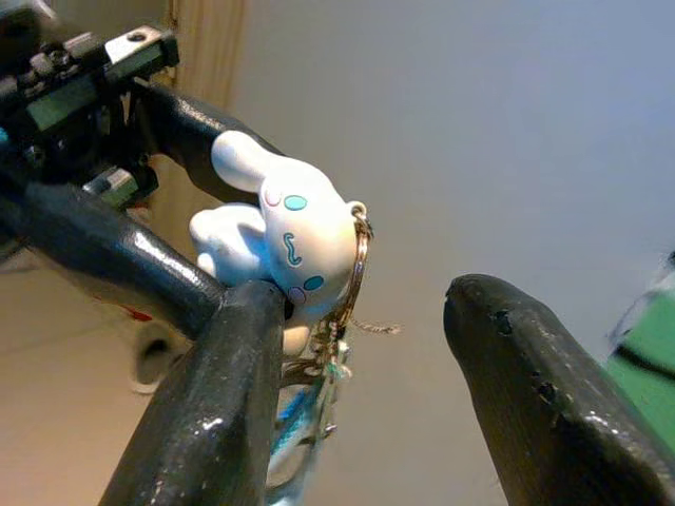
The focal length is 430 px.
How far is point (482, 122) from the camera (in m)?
0.449
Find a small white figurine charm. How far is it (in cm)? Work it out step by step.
Pixel: (296, 242)
Edges: (229, 284), (316, 168)
Apparent size = sqrt((316 - 229)^2 + (284 - 168)^2) = 145 px
Actual size ≈ 3.5 cm
Distance from the camera = focal length * actual size / apparent size = 430 * 3.5 / 145 = 10.4 cm
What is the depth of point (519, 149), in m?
0.429
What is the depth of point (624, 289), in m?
0.385
